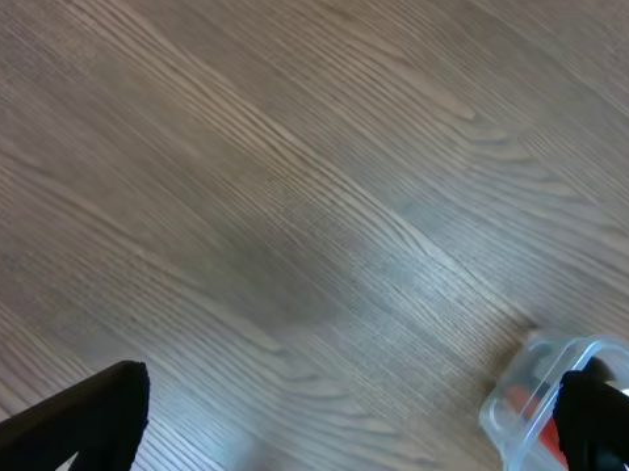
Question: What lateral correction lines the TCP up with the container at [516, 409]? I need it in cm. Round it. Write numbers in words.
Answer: fifteen centimetres to the right

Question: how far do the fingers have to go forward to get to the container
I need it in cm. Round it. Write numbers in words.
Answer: twenty-one centimetres

